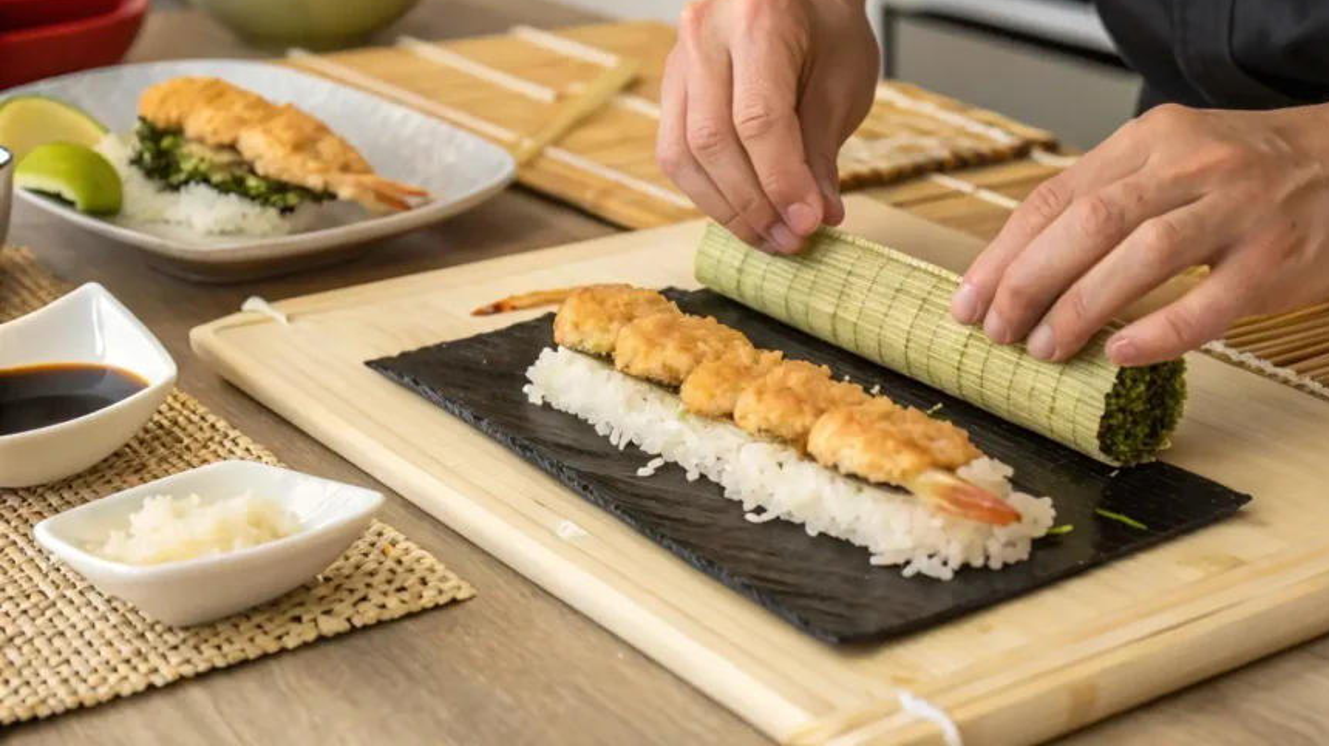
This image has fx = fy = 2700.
- real distance the bamboo placemat @ (628, 124) to the wooden chopstick @ (578, 110): 1 inch
- distance from pixel (302, 493) to the sushi on plate @ (238, 162): 12 inches
- depth order the sushi on plate @ (238, 162) vs the white serving plate @ (217, 570) - farther: the sushi on plate
